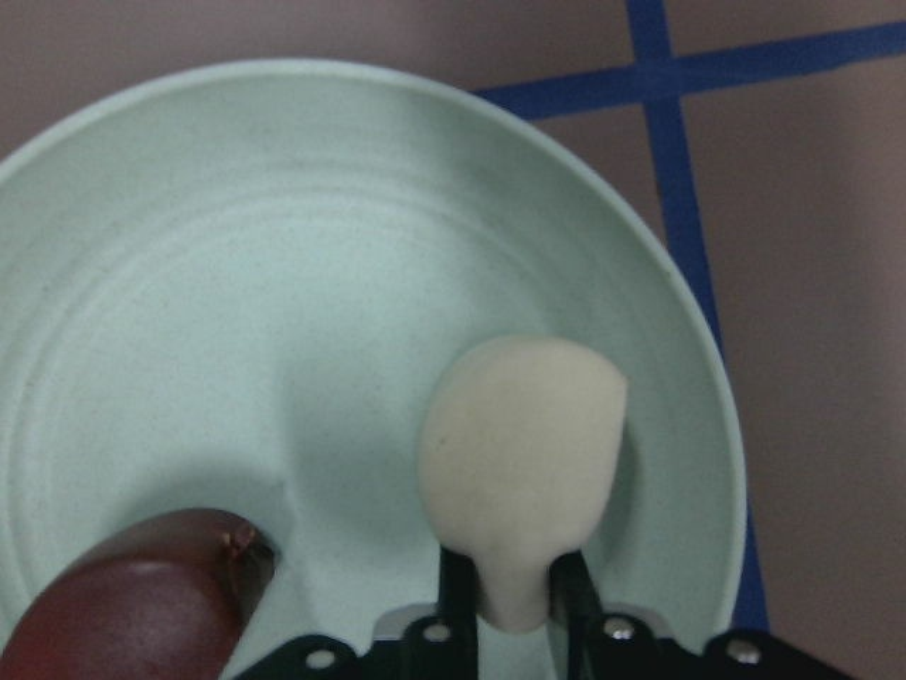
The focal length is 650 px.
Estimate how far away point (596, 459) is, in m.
0.138
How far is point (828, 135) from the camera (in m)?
0.172
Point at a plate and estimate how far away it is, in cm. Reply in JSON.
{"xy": [252, 251], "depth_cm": 16.2}
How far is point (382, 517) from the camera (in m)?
0.168
